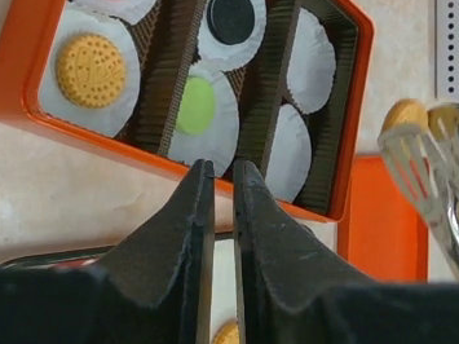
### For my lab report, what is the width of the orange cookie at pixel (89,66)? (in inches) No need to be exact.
2 inches

